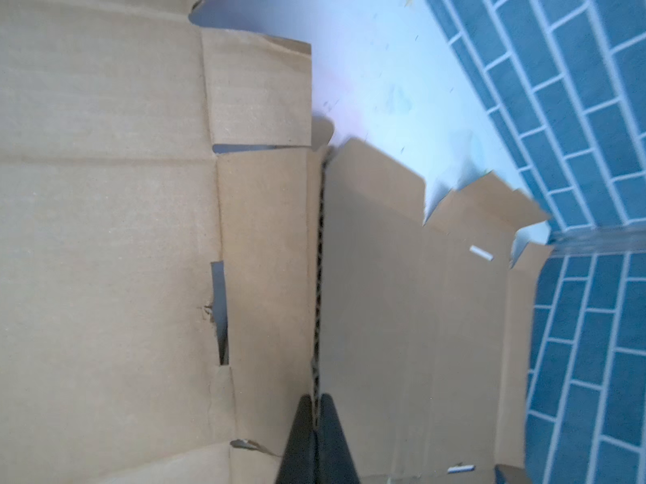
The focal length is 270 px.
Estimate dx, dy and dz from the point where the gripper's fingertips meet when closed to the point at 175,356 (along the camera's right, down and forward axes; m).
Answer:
(-0.077, 0.005, 0.054)

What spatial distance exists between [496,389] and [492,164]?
32.6 cm

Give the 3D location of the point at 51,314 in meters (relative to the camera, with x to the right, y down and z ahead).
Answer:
(-0.125, 0.031, 0.119)

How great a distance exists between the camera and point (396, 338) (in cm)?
31.5

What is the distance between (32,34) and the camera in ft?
0.360

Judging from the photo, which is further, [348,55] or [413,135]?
[413,135]

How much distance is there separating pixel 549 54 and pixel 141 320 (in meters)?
0.556

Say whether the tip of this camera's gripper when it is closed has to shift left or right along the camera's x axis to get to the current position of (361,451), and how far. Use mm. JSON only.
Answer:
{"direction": "right", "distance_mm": 43}

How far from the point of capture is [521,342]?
1.431 ft

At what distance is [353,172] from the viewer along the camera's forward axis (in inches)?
11.69

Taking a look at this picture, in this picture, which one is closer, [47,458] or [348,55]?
[47,458]

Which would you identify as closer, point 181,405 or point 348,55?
point 181,405

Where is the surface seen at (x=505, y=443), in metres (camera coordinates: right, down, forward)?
(0.267, 0.278, 0.401)

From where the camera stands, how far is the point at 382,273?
0.312m

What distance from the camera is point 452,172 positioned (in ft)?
1.317

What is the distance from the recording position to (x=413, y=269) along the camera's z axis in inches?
13.35

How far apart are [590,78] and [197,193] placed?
1.724 feet

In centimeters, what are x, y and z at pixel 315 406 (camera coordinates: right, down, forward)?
(-0.2, 4.8, 8.3)

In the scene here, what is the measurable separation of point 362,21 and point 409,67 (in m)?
0.082

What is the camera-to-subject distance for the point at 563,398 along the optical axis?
42.7 cm

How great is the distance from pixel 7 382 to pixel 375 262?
0.281 meters

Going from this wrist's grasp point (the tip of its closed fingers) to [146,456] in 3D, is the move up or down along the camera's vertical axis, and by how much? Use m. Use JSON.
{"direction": "down", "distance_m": 0.054}

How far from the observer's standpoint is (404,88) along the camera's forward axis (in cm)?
36.4

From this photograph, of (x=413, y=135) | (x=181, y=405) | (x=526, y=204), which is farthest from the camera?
(x=526, y=204)

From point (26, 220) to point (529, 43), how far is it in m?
0.561

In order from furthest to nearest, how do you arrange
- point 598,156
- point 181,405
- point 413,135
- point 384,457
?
1. point 598,156
2. point 413,135
3. point 384,457
4. point 181,405

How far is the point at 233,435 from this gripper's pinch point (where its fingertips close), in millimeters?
106
